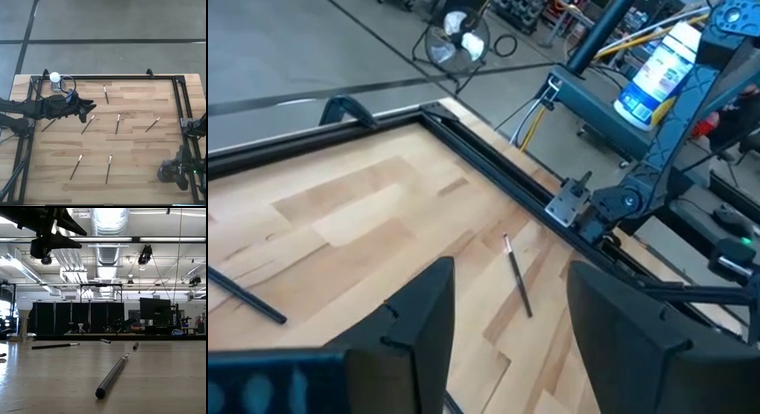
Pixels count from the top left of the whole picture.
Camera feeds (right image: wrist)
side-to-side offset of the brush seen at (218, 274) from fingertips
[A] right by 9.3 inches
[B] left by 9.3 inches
B

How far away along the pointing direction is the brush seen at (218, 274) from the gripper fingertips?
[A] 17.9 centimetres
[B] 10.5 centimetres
A

